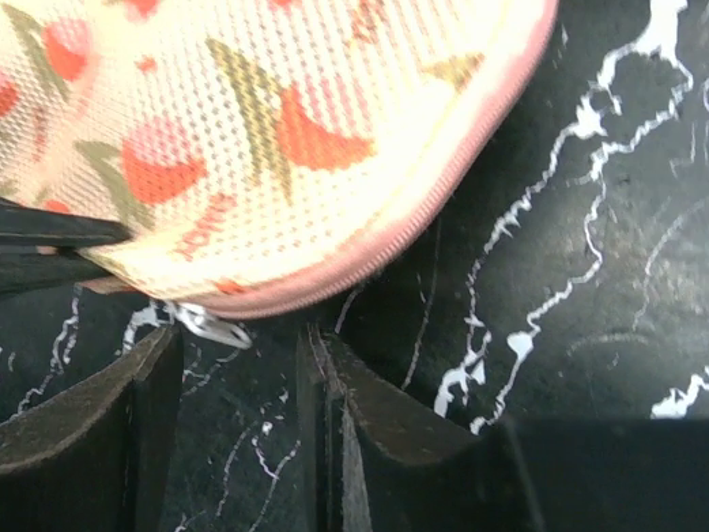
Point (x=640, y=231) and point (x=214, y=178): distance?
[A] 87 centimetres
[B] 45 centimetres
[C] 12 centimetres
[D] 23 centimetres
[C]
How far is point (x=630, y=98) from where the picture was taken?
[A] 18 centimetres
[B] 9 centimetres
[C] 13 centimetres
[A]
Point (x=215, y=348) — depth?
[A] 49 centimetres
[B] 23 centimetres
[B]
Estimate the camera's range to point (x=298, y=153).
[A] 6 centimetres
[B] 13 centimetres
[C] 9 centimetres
[B]
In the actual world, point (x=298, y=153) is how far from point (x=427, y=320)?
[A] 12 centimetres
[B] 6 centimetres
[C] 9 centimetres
[C]
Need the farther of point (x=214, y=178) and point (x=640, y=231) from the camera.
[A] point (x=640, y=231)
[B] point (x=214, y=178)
[A]
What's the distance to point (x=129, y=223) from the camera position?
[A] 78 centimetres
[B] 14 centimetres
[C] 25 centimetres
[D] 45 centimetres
[B]
